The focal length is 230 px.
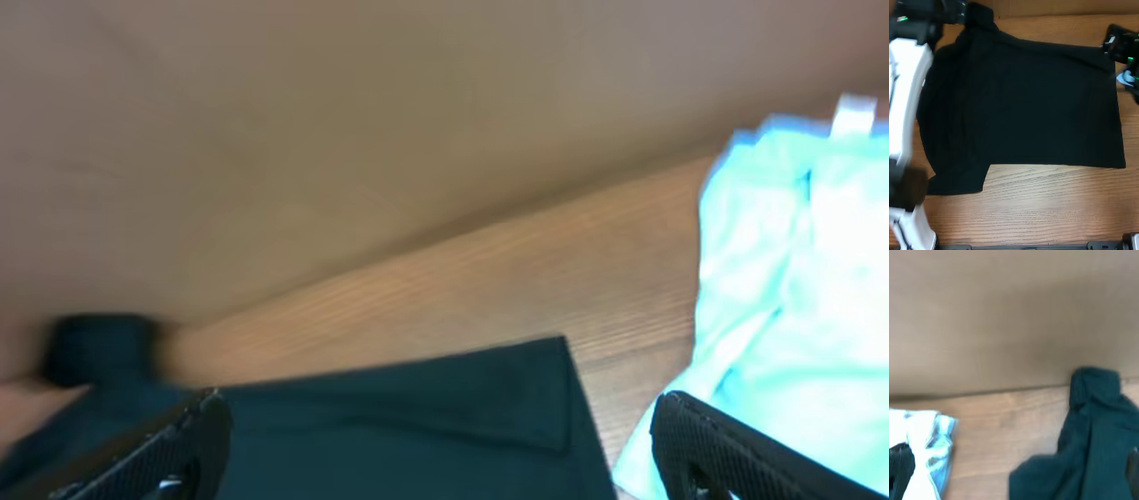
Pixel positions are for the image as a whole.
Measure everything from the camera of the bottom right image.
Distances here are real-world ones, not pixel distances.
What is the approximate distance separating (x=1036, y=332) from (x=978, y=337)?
0.08 m

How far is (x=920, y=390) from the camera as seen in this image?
1.608ft

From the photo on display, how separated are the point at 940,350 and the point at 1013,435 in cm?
21.5

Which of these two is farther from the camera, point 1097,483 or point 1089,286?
point 1097,483

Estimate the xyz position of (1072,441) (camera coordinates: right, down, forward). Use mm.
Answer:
(103, 116, 392)

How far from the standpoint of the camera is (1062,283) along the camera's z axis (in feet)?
0.73

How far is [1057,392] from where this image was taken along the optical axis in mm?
461

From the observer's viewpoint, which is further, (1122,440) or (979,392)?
(979,392)

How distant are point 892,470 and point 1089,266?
0.21 meters

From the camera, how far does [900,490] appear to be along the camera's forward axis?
0.09m

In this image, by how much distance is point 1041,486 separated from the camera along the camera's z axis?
0.38 metres

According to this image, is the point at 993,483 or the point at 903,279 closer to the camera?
the point at 903,279

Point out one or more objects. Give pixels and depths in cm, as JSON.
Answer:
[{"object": "tan back wall", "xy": [1006, 313], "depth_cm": 26.4}]

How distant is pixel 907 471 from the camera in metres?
0.09

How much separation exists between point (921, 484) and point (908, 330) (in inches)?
9.42

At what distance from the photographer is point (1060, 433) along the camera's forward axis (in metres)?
0.42

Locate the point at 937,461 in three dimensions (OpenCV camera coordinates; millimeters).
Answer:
(-133, 150, 393)

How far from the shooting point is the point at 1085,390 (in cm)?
41.6
